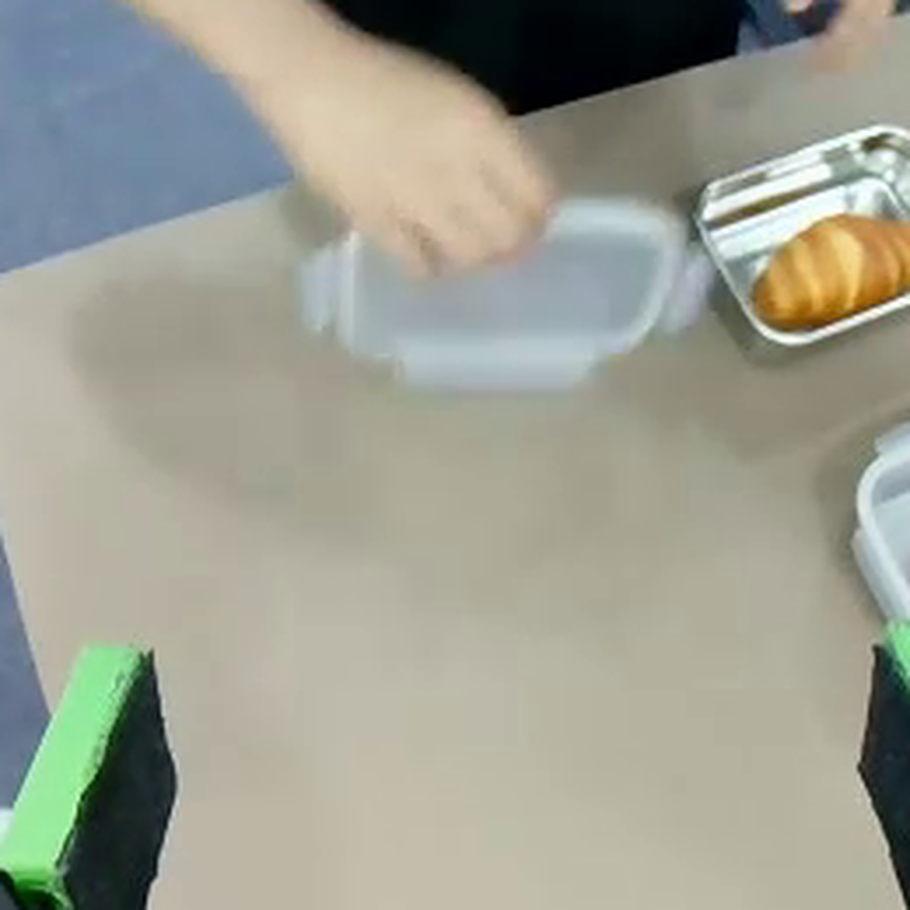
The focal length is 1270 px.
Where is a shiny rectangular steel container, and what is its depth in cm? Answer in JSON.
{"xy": [873, 173], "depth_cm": 88.2}
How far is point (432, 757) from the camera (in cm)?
69.8
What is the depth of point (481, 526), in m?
0.762
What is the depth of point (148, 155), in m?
1.905
